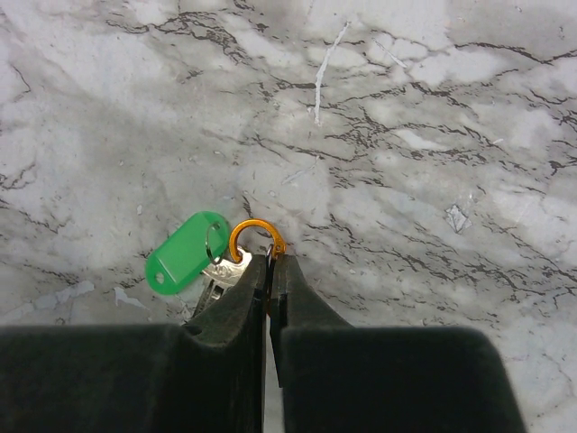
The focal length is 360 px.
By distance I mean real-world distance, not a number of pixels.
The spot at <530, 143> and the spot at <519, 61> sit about 3.3 centimetres from each other.
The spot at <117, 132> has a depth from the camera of 16.5 centimetres.
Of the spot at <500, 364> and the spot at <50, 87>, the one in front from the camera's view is the spot at <500, 364>.
